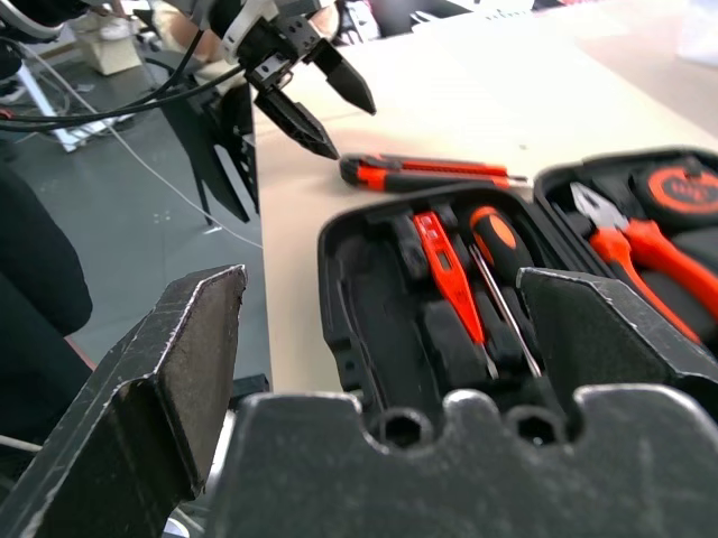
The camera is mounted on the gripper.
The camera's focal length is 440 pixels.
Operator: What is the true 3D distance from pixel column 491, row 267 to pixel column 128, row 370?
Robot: Somewhere around 24.3cm.
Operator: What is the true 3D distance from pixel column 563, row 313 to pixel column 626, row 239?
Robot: Somewhere around 22.1cm.
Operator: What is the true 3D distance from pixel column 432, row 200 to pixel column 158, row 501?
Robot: Somewhere around 27.2cm.
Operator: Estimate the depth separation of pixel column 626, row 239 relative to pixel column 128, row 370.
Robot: Something like 20.6cm.
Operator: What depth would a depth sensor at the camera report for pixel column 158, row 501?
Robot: Somewhere near 6.3cm.
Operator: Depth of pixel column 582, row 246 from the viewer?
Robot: The camera is 26.0cm from pixel column 582, row 246.
